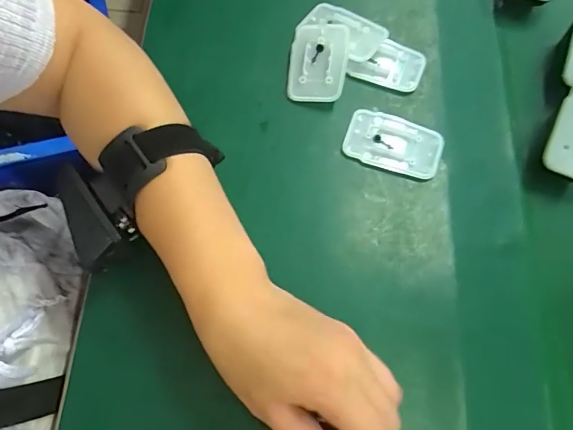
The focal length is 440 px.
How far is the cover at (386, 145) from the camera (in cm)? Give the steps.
Endpoints: (347, 129), (441, 159)
Real size ≈ 7.4 cm
Size in pixels = √((441 - 347)² + (159 - 129)²) = 99 px
Depth = focal length · real size / size in pixels = 440 · 7.4 / 99 = 32.9 cm
